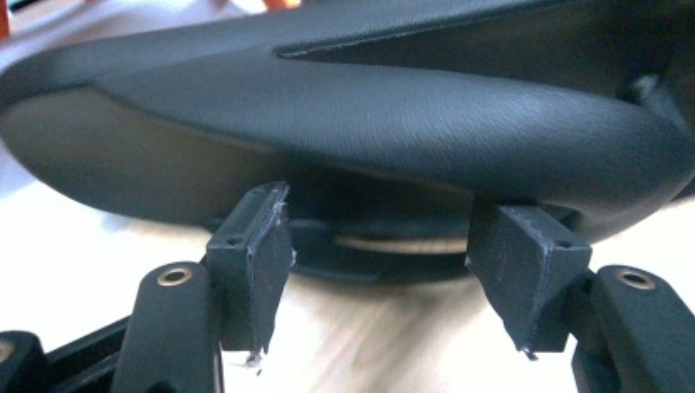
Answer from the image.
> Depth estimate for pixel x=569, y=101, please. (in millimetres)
79 millimetres
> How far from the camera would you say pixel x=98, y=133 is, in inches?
5.3 inches
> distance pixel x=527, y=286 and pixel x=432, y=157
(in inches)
1.3 inches
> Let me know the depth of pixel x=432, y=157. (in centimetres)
8.1 centimetres
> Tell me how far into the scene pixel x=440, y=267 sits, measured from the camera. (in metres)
0.140 metres
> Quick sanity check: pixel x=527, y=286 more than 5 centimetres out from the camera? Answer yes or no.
yes
